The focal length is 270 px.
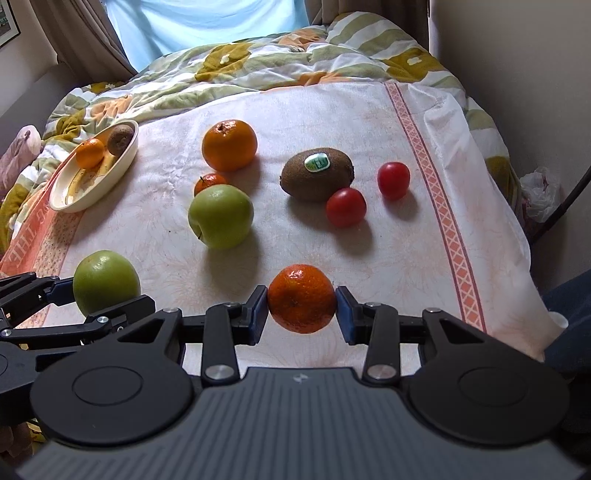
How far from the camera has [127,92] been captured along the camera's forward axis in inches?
40.29

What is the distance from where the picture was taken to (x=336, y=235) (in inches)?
8.94

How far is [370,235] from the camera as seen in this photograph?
0.727 ft

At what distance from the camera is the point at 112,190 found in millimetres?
328

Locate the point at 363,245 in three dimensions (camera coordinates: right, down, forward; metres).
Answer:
(0.052, 0.015, 0.218)

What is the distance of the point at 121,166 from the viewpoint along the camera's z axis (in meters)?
0.316

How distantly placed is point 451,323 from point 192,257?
219mm

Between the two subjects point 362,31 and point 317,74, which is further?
point 362,31

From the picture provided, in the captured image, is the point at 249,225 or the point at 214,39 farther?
the point at 214,39

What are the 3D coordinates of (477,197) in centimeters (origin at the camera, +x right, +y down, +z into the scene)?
(14.6, -2.5, 19.1)

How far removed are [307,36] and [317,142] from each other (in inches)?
39.18

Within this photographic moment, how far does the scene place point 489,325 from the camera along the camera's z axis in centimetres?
15.4

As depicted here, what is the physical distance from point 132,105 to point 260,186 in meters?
1.033

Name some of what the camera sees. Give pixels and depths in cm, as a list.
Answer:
- small mandarin [301,298]: 12.4 cm

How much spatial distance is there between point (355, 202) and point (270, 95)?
0.269 meters

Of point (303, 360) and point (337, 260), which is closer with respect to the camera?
point (303, 360)

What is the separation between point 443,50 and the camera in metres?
0.952

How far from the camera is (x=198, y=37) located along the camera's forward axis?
124.1cm
